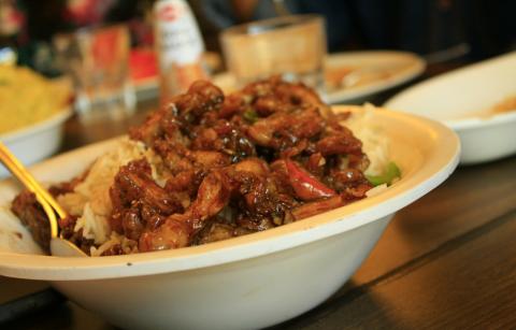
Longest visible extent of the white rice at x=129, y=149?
170 millimetres

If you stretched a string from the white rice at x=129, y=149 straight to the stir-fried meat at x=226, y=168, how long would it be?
86 millimetres

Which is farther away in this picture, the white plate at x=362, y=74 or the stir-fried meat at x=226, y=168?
the white plate

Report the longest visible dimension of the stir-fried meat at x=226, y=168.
157 millimetres

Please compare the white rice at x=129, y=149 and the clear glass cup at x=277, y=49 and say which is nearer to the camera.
the white rice

